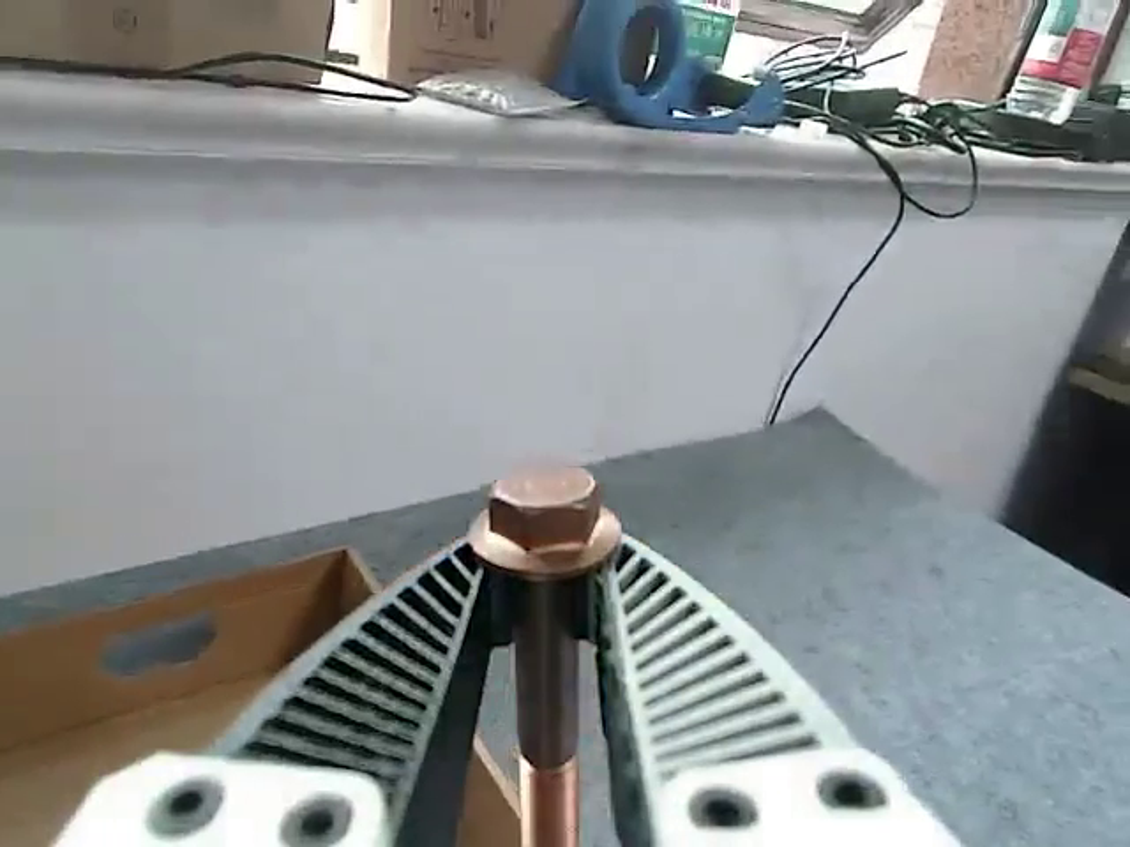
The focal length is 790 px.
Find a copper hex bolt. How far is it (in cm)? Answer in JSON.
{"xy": [548, 533], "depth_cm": 11.6}
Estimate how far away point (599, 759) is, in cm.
39.5
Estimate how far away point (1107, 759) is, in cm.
43.4
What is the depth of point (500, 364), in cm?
56.0
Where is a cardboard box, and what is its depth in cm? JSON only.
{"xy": [414, 39], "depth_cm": 45.1}
